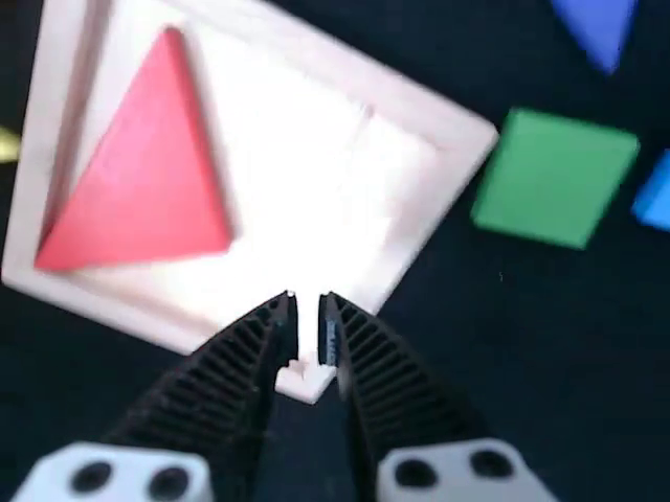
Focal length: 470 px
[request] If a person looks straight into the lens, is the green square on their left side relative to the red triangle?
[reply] yes
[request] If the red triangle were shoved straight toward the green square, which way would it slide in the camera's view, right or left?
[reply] right
